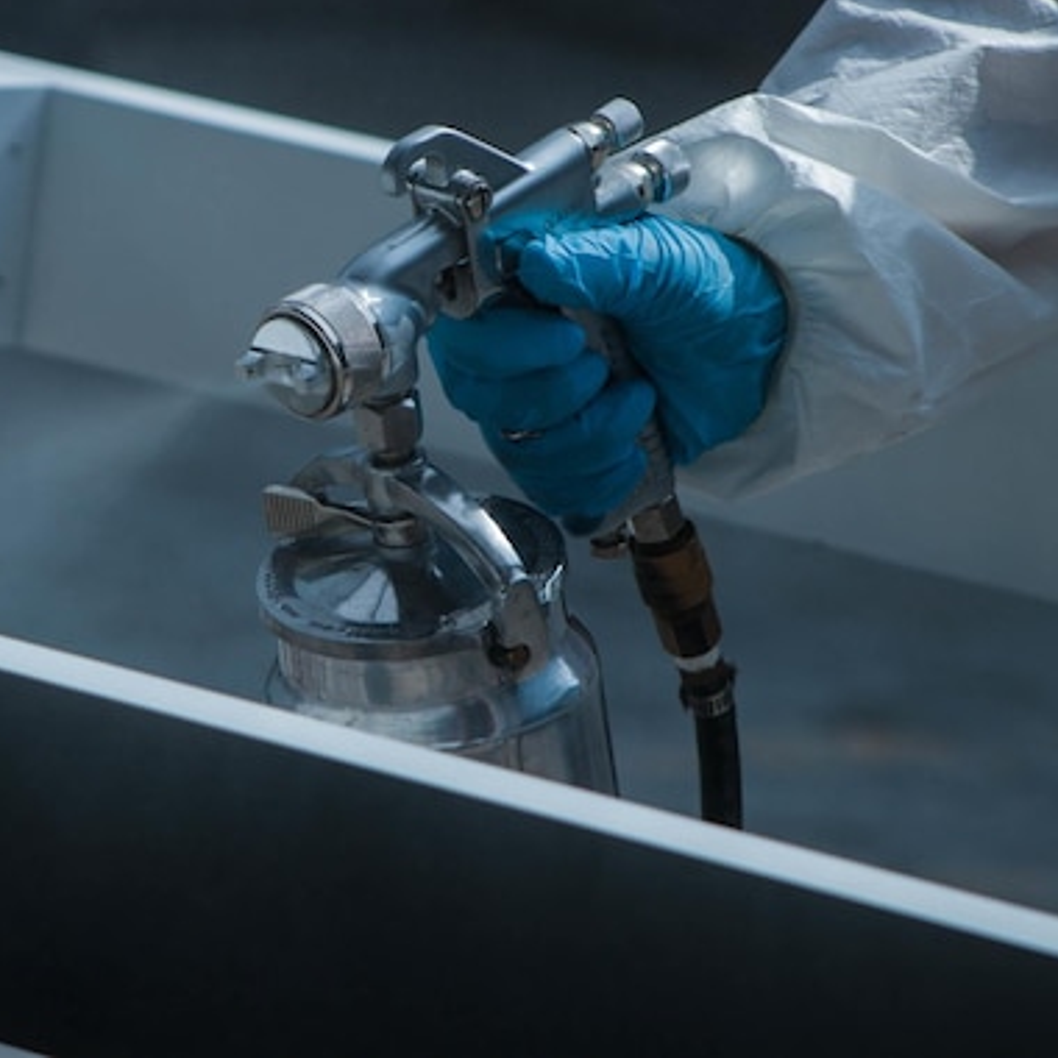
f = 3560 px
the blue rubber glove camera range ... 1.3 meters
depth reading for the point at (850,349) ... 1.4 meters
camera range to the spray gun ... 1.3 meters
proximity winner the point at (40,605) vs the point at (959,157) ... The point at (959,157)
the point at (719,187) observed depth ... 1.4 meters
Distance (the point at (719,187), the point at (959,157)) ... 0.1 meters
